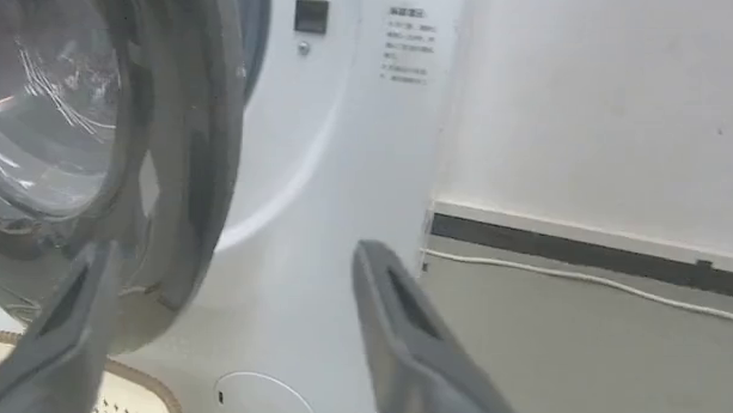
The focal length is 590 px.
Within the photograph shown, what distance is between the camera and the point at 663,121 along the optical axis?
0.924m

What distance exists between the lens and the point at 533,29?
900 mm

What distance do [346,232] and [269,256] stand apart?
2.92 inches

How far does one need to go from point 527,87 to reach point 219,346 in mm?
617

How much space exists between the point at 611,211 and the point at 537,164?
0.132 m

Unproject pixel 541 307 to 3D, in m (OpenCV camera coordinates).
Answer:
(0.254, 0.152, 0.956)

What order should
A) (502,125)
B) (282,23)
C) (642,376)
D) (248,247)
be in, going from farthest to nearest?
(502,125), (642,376), (248,247), (282,23)

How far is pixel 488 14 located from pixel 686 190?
0.385m

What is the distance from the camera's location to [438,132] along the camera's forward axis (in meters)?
0.408

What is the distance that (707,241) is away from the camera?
0.993 metres

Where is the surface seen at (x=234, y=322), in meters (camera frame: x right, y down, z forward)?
(-0.122, 0.110, 0.536)

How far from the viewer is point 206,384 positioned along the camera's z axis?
590 millimetres

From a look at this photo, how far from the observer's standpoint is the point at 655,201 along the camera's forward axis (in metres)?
0.980

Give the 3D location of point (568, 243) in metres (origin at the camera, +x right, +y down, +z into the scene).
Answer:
(0.314, 0.061, 1.033)

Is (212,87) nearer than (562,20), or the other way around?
(212,87)

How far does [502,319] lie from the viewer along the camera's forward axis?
91.9cm

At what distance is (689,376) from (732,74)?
0.399 m

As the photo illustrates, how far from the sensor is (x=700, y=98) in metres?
0.902

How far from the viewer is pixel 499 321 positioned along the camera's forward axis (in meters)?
0.914

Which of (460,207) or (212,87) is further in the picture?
(460,207)

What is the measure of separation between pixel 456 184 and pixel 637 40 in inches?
12.57

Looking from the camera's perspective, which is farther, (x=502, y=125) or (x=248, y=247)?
(x=502, y=125)

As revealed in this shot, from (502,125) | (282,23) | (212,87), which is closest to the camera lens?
(212,87)
